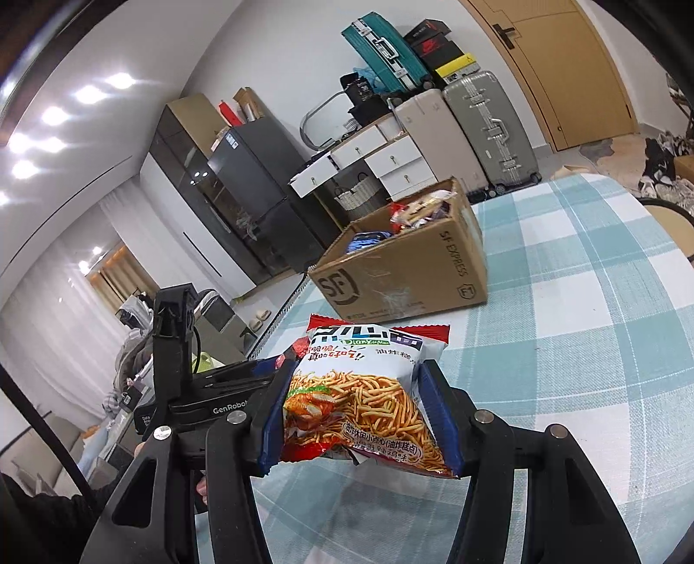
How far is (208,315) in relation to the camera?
1902 millimetres

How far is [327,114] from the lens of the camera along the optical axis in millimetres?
2025

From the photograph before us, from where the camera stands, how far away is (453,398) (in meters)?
0.088

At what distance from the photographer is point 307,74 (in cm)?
177.0

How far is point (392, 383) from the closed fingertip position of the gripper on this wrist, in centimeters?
2.8

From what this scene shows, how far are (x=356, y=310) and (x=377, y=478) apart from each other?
9.25 inches

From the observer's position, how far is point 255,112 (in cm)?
213.6

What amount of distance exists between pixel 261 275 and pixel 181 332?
11.429 ft

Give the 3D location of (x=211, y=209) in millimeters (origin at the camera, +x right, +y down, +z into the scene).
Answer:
(-1908, -1155, 2890)

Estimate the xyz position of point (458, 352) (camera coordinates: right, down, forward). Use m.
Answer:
(0.107, 0.058, 0.273)

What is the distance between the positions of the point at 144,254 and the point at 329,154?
3361 mm

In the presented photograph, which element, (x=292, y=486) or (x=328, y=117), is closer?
(x=292, y=486)

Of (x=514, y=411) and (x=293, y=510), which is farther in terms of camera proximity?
(x=293, y=510)

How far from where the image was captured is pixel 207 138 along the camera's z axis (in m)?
2.278

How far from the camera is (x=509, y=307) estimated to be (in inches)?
10.68

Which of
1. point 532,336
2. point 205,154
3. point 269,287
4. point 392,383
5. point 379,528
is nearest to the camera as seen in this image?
point 392,383

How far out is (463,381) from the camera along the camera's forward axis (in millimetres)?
242

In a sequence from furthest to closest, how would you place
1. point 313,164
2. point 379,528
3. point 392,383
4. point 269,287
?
point 269,287 > point 313,164 > point 379,528 > point 392,383

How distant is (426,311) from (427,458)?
25.9cm

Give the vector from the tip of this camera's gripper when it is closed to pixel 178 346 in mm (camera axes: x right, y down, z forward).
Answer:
(-124, -5, 19)

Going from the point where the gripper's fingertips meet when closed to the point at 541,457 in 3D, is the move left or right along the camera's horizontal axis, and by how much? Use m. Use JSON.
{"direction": "right", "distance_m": 0.056}

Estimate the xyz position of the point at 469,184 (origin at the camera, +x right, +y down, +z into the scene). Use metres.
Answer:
(0.751, -0.787, 1.589)

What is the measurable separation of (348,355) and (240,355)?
5.918ft

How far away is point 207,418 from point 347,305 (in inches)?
10.63

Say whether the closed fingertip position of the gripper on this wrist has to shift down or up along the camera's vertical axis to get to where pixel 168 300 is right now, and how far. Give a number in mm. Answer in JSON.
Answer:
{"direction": "up", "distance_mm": 36}

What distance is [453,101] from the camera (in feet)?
4.041

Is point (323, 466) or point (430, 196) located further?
point (430, 196)
